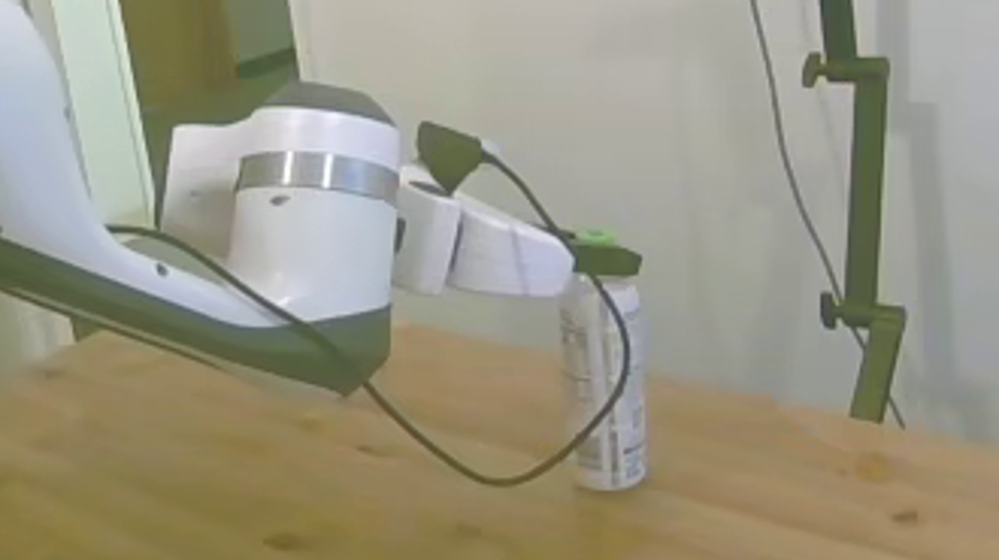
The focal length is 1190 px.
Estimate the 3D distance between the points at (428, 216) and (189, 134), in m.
0.158
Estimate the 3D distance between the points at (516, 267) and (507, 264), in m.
0.006
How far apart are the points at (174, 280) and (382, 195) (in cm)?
13.9
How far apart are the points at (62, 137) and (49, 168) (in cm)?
1.5
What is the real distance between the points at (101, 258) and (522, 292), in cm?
28.5
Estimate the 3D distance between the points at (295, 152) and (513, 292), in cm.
17.6
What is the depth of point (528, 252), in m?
0.743
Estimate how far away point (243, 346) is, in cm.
62.2
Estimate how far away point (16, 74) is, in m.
0.531
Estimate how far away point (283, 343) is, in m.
0.633
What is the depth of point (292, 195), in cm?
65.9
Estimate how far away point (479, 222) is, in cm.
73.9
